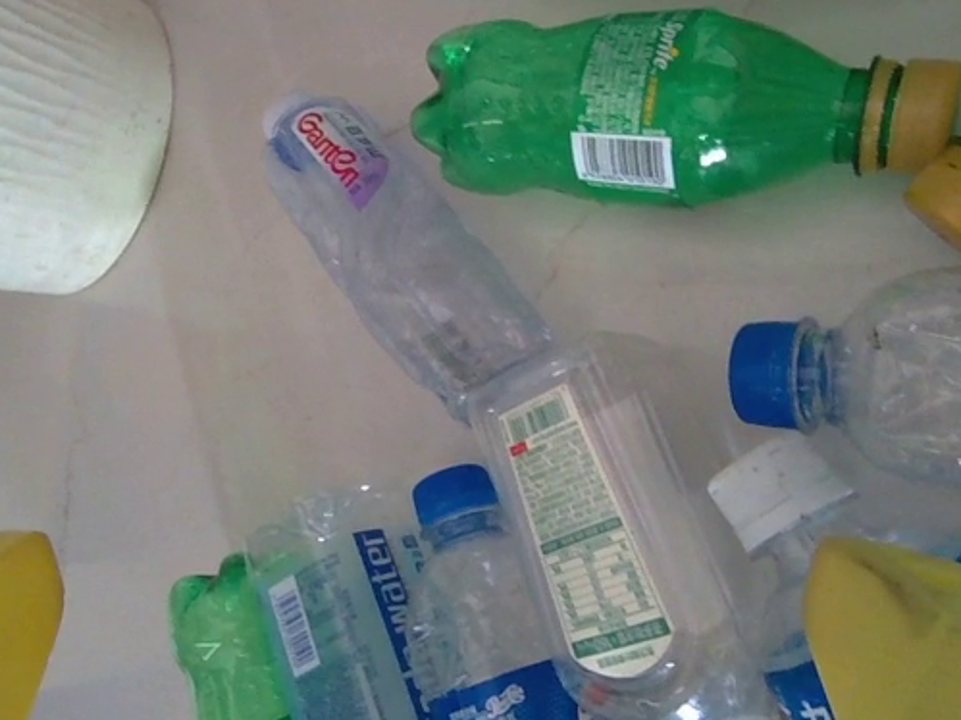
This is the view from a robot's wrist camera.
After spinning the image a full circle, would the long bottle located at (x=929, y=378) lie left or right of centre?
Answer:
Right
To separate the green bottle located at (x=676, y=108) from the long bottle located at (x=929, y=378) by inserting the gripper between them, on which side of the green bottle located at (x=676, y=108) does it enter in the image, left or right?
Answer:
Right
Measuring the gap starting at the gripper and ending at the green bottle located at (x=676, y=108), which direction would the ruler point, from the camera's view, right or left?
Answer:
Right
